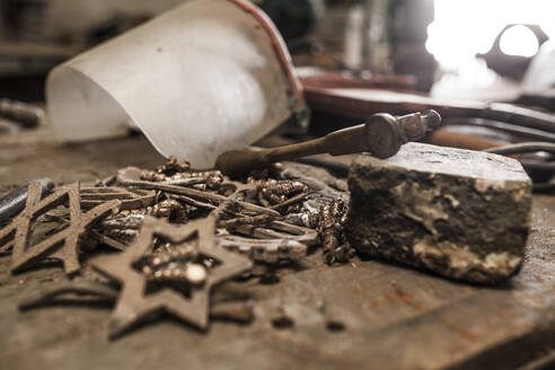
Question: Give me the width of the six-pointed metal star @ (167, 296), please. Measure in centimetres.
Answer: Approximately 7.8 centimetres.

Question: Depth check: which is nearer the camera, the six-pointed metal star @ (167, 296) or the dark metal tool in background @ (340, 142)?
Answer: The six-pointed metal star.

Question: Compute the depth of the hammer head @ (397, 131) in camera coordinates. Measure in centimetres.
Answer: Approximately 42.4 centimetres.

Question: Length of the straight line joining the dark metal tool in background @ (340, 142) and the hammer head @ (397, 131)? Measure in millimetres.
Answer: Approximately 52 millimetres.

